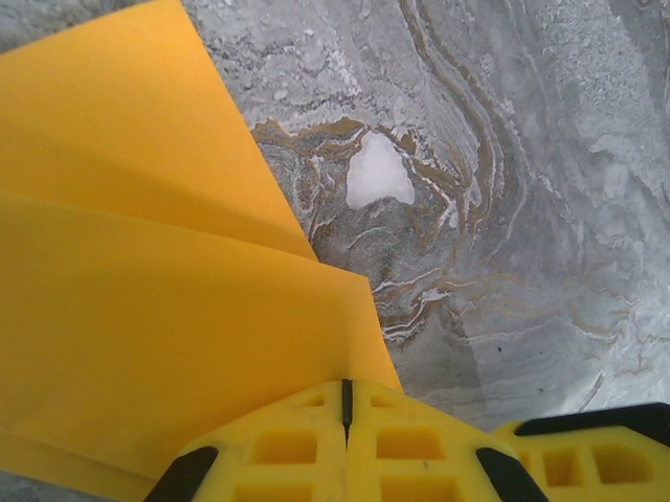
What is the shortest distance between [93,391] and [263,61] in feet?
0.217

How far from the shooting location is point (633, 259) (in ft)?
0.628

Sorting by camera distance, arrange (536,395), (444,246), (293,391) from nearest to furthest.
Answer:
(293,391), (444,246), (536,395)

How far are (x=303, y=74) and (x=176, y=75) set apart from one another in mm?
26

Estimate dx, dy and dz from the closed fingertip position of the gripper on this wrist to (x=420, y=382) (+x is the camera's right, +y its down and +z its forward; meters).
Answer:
(0.021, 0.001, 0.019)

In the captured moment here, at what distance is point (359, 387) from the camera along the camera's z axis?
8.5 centimetres

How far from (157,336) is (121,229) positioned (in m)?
0.019

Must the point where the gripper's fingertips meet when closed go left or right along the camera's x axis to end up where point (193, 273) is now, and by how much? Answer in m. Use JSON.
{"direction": "left", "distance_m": 0.027}

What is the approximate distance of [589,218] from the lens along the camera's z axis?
0.163 m

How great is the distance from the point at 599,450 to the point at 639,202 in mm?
143

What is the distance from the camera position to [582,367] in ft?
0.554

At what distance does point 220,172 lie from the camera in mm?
75

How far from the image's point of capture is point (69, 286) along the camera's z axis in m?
0.062

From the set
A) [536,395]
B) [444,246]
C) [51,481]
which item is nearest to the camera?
[51,481]

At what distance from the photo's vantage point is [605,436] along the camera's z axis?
0.316 ft

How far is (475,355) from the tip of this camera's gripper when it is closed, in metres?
0.052

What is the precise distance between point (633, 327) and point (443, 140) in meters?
0.159

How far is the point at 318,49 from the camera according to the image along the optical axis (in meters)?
0.086

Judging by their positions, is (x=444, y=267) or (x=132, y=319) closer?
(x=132, y=319)

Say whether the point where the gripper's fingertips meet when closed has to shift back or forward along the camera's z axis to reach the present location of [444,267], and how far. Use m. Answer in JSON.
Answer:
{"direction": "forward", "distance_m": 0.021}

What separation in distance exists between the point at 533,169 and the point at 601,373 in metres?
0.106

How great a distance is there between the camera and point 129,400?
2.69 inches

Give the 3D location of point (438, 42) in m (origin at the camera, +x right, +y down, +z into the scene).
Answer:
(0.026, -0.055, 0.107)

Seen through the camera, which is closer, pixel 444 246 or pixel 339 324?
pixel 339 324

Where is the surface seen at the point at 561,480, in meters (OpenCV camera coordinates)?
(0.054, 0.056, 0.100)

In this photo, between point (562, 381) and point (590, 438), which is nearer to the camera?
point (590, 438)

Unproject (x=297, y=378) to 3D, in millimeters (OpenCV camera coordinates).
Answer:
(-9, 27, 87)
